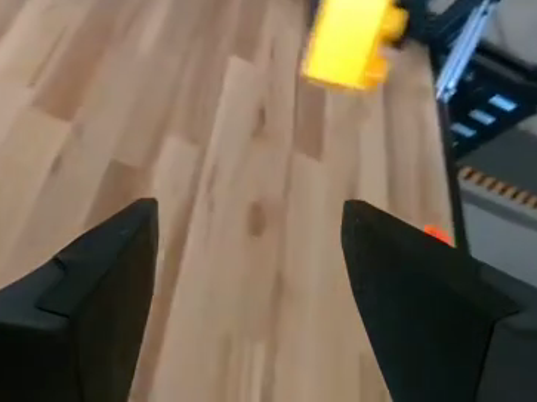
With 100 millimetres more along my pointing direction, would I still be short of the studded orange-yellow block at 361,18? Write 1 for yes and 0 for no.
0

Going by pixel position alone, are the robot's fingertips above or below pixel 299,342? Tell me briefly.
In the photo, the robot's fingertips are above pixel 299,342.

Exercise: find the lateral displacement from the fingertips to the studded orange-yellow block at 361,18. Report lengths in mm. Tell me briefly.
40 millimetres to the right or so.

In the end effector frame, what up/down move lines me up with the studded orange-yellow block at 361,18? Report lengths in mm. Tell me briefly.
A correction of 39 millimetres up.

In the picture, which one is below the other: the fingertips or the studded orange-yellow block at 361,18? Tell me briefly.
In the picture, the fingertips are below the studded orange-yellow block at 361,18.

